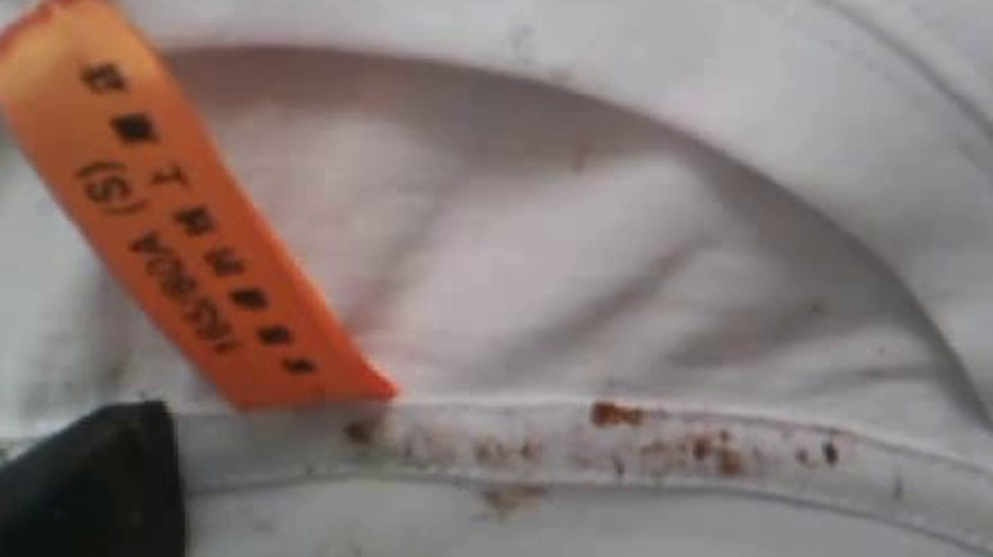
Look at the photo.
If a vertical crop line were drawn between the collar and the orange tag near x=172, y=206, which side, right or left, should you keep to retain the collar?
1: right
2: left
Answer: 1: right
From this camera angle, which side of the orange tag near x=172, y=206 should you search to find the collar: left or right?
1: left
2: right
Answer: 2: right
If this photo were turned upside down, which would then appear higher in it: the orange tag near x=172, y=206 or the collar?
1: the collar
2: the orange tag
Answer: 1: the collar
